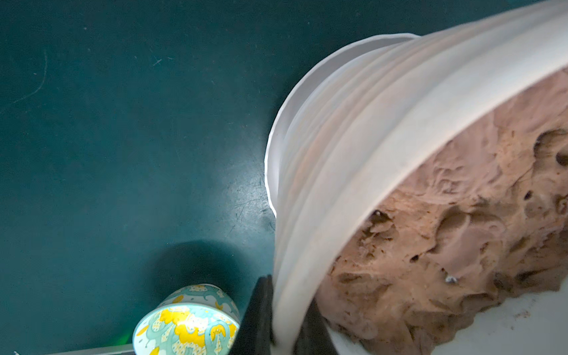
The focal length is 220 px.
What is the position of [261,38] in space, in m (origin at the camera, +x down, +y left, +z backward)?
(-0.111, 0.019, -0.186)

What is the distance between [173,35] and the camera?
0.604ft

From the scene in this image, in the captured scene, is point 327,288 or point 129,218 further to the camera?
point 129,218

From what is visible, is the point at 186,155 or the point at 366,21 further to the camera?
the point at 186,155

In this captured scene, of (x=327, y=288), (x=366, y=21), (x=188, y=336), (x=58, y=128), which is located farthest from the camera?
(x=188, y=336)

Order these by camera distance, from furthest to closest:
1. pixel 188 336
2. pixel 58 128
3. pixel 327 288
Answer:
pixel 188 336 > pixel 58 128 > pixel 327 288

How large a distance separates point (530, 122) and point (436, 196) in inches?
1.82

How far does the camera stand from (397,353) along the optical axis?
15.5 cm

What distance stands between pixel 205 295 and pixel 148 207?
11.1cm

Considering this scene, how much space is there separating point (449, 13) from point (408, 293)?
0.21 metres

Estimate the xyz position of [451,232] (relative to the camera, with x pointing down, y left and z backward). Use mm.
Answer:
(27, -89, -120)

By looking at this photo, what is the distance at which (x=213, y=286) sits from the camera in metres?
0.29

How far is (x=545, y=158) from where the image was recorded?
0.345 ft

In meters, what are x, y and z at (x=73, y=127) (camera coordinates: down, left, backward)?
(-0.046, 0.203, -0.215)

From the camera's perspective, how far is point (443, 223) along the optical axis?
0.401 ft

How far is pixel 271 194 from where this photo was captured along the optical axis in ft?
0.79

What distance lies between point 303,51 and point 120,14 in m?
0.15

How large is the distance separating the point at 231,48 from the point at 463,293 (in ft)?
0.79

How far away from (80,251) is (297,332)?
1.074ft

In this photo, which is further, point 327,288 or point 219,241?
point 219,241

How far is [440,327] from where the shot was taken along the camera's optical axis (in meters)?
0.16

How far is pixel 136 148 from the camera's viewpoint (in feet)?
0.74

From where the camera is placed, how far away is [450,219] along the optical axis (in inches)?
4.74
